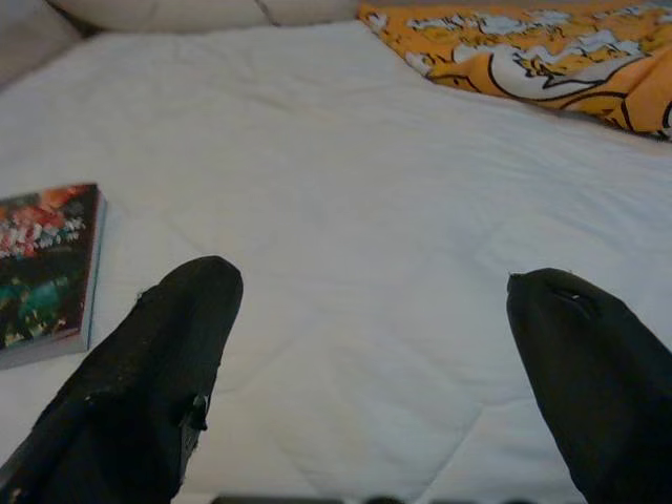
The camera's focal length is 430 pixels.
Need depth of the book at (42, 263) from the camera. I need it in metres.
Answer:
0.34 m
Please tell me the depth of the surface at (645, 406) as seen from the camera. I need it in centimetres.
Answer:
6 cm
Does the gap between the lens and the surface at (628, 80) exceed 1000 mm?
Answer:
no
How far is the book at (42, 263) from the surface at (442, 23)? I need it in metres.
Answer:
1.02 m
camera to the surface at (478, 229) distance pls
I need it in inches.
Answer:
16 in
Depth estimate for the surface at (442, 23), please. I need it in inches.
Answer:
41 in
